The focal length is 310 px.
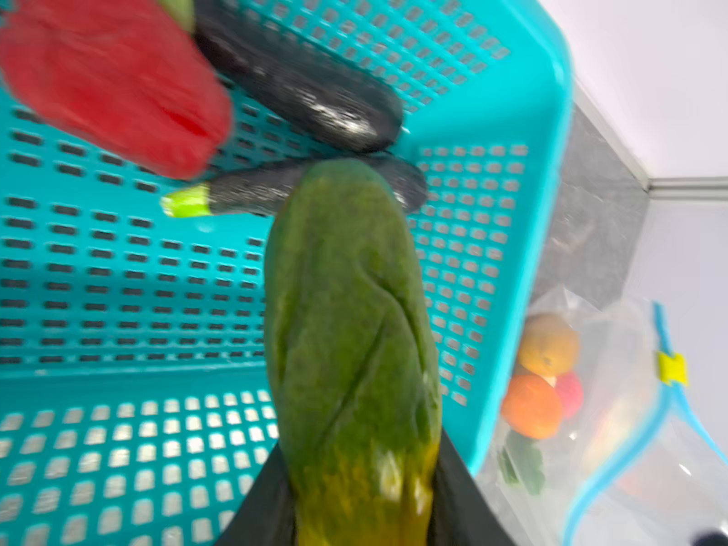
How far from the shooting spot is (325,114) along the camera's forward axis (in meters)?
0.172

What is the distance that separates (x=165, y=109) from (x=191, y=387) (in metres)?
0.144

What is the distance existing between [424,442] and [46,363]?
0.196 meters

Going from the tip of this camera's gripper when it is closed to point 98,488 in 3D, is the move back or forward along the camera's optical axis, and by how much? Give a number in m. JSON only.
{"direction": "forward", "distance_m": 0.032}

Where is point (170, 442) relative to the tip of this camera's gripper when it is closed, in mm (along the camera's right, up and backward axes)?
(-95, -31, -59)

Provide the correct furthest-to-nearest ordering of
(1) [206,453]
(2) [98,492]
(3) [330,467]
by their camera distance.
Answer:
(1) [206,453] > (2) [98,492] > (3) [330,467]

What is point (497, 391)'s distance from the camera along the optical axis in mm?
200

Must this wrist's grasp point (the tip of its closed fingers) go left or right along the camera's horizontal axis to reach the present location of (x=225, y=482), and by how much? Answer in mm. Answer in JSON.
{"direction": "left", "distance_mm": 64}

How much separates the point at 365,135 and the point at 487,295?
0.401 feet

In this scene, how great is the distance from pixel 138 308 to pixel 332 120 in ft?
0.487

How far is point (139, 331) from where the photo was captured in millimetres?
172

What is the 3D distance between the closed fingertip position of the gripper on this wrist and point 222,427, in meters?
0.113

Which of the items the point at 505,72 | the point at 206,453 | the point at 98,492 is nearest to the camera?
the point at 98,492

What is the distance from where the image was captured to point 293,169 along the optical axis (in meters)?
0.176

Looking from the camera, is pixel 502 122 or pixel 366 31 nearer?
pixel 366 31

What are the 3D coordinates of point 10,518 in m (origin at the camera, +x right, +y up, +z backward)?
(-0.129, -0.083, -0.109)

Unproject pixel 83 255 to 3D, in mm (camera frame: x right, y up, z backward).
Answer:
(-143, 8, -152)

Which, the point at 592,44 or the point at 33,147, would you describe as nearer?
the point at 33,147

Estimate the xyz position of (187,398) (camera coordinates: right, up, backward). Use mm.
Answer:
(-104, -69, -178)

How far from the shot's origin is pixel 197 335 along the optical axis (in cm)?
19.0

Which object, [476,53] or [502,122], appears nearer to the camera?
[476,53]

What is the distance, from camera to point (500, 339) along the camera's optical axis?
0.195 m

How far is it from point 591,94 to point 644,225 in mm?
341

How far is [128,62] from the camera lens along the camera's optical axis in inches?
4.32

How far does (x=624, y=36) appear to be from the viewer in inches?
12.94

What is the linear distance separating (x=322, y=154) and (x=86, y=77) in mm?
127

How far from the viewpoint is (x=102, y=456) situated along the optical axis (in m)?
0.137
